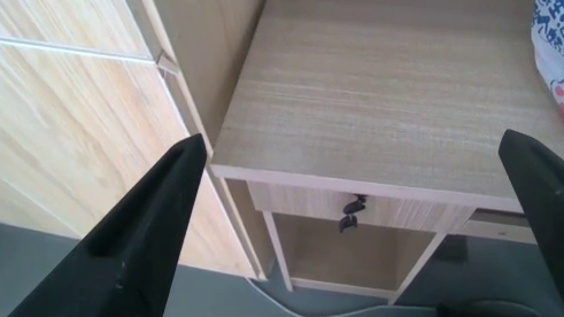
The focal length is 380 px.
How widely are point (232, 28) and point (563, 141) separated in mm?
432

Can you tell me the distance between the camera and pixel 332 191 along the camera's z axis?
45.5 cm

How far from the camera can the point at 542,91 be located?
1.506 feet

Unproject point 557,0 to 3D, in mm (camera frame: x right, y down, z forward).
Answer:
(329, -189, 424)

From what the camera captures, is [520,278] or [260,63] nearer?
[260,63]

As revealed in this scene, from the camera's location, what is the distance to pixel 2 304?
43.56 inches

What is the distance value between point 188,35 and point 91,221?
60.3cm

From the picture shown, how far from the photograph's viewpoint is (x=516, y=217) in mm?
466

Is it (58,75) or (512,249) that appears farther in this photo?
(512,249)

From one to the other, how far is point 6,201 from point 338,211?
795 mm

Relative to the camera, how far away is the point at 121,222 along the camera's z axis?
96 millimetres

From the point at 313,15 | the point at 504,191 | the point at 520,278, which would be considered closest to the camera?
the point at 504,191

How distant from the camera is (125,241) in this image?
0.303 feet

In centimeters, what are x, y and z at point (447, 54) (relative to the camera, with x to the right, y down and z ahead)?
(22.8, -14.3, 50.5)

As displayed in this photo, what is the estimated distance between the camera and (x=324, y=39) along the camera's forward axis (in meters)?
0.53

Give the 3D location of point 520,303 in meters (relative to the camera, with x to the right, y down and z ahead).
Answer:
(0.649, 0.395, 0.968)

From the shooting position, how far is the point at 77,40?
37.0cm

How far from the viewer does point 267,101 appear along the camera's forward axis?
475mm

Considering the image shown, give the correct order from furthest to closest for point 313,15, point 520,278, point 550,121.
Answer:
point 520,278
point 313,15
point 550,121

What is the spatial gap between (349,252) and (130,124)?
2.137ft

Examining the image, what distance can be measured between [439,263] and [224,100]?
83.5cm

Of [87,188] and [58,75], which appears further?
[87,188]

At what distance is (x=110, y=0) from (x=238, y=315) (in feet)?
2.93
